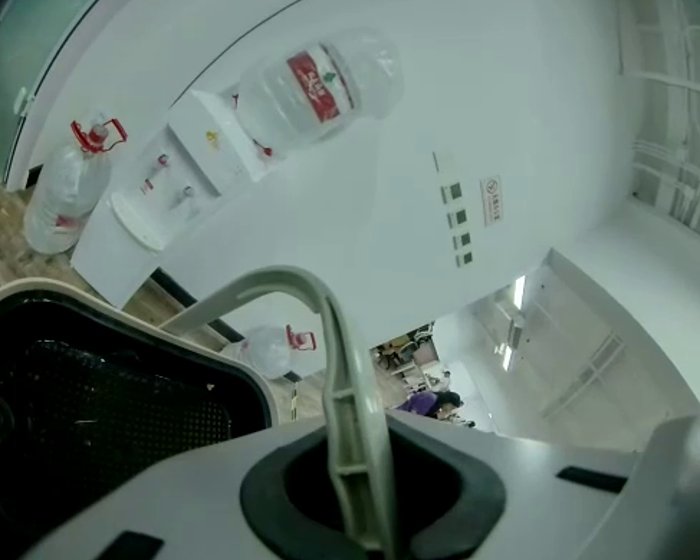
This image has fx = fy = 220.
Measured from the camera, the closer of the spot at pixel (502, 178) and the spot at pixel (562, 300) is the spot at pixel (502, 178).
In the depth comparison of the spot at pixel (283, 252) and the spot at pixel (518, 310), the closer one is the spot at pixel (283, 252).
A string stretched from the spot at pixel (506, 200) to the spot at pixel (516, 394) would measure 224.4in.
From the viewpoint of this photo, the spot at pixel (516, 394) is 161.1in away.
The picture puts the spot at pixel (506, 200) at a depth of 35.1in.
From where the picture was taken, the spot at pixel (545, 233) is about 40.4in away.
A straight line from the spot at pixel (562, 300) to the spot at pixel (545, 233) would be 98.6in long.
